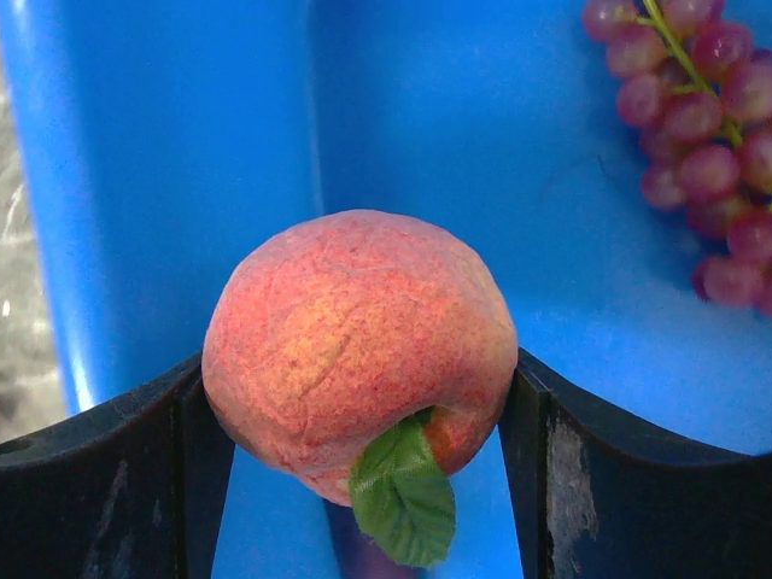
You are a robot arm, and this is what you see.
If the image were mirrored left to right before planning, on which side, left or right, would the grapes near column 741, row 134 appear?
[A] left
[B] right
[A]
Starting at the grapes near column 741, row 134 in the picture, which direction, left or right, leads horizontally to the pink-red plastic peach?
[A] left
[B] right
[A]
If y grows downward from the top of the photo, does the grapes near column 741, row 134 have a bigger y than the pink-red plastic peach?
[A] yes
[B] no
[B]
